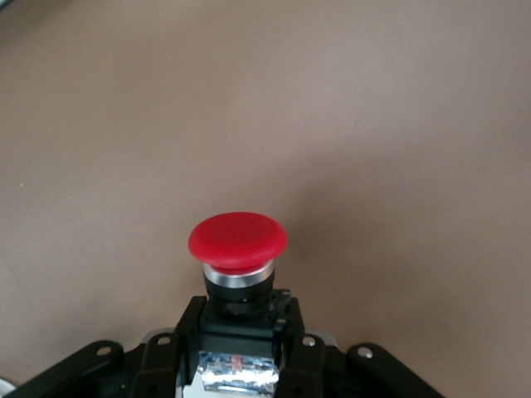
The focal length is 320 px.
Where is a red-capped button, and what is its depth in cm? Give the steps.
Location: (235, 242)
Edges: (188, 243), (286, 243)
Size in the image = 286 - 188 = 98 px
Real size ≈ 3.9 cm
Depth = focal length · real size / size in the image = 320 · 3.9 / 98 = 12.7 cm
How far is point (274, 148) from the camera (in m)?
0.372
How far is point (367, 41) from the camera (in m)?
0.330
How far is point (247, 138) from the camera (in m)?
0.376
